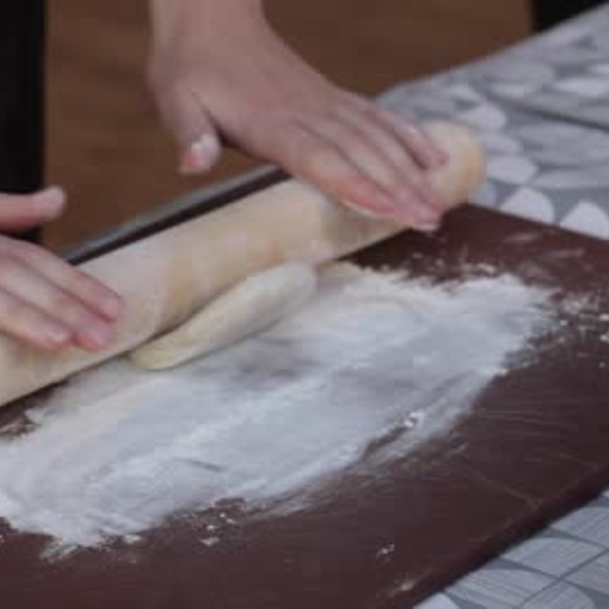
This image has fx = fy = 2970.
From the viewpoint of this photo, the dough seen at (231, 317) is 4.9 ft away.
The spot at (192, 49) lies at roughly 5.7 ft from the camera.
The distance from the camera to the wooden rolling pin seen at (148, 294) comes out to 5.0 ft.
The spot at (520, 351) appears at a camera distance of 4.9 ft.
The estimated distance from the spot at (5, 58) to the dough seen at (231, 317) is 1.4 ft.
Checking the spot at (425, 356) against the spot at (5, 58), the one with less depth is the spot at (425, 356).
